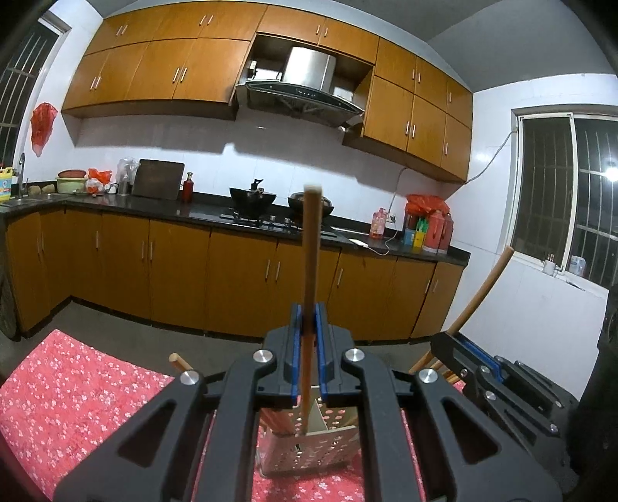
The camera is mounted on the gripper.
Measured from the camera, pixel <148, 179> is 1.49 metres away.
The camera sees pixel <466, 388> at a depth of 0.10 metres.
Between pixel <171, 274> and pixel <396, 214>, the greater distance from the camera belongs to pixel <396, 214>.
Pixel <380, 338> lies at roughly 1.69 metres from the camera.
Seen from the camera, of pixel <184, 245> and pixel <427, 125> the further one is pixel <427, 125>.
